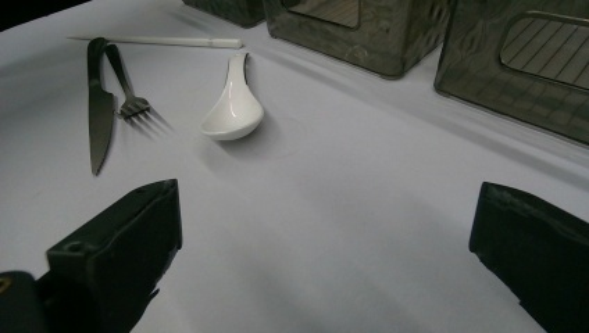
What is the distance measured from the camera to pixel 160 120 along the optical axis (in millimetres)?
231

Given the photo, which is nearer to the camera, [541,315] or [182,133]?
[541,315]

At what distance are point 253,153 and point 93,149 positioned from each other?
123 mm

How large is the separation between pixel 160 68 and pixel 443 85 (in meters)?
0.24

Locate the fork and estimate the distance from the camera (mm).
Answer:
(129,90), 263 mm

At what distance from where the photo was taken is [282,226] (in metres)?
0.15

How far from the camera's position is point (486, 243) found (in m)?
0.08

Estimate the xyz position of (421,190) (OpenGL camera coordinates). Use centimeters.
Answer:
(6.7, -1.2, -15.7)

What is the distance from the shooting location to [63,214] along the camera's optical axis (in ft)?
0.60

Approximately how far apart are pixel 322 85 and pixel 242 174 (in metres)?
0.10

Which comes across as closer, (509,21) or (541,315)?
(541,315)

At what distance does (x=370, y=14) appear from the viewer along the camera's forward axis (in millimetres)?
202

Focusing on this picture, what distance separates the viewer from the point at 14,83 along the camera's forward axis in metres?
0.31

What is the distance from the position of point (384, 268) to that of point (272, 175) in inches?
3.15

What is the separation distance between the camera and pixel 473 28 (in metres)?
0.17

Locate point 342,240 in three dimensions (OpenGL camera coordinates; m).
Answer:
(0.024, -0.036, -0.146)

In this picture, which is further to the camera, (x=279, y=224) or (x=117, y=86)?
(x=117, y=86)

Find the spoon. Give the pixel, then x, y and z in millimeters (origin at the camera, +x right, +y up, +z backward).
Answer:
(231, 104), at (-45, 45, -218)

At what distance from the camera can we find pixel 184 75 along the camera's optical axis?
0.27 meters
